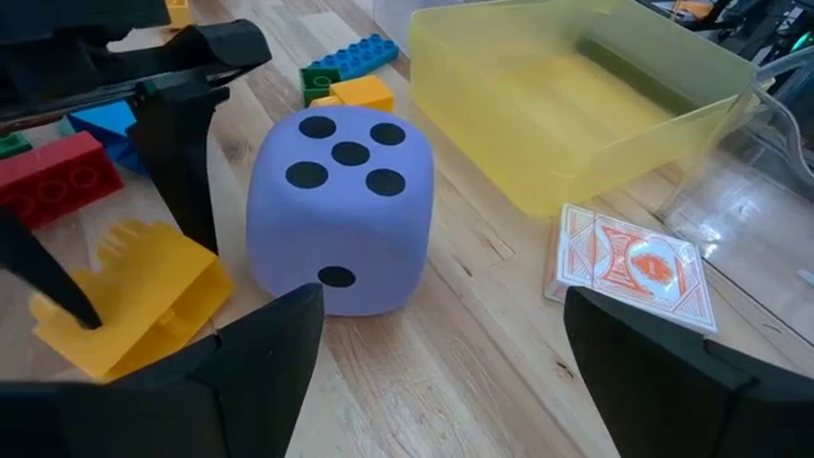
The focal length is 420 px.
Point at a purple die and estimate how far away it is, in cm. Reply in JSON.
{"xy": [340, 190], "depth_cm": 16.7}
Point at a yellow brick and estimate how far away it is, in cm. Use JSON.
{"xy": [363, 90], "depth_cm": 30.2}
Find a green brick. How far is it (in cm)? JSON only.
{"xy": [20, 145], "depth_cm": 23.6}
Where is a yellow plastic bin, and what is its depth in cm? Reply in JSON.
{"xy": [575, 90], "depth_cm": 40.8}
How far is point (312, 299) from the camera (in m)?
0.097
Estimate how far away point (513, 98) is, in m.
0.384
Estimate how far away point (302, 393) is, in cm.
9.3
